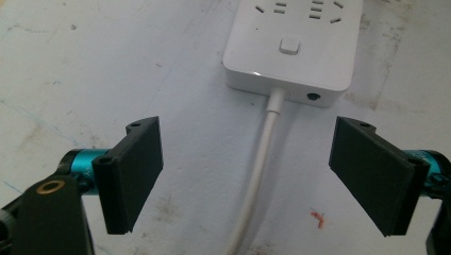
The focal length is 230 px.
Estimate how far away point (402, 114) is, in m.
0.17
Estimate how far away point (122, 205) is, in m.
0.07
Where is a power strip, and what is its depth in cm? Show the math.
Location: (291, 45)
Edges: (229, 37), (354, 55)
Size in the image = √((354 - 229)² + (55 - 37)²) = 126 px
Actual size ≈ 8.5 cm
Distance from the camera = focal length × actual size / size in the image = 230 × 8.5 / 126 = 15.5 cm
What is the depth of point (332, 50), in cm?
15.4
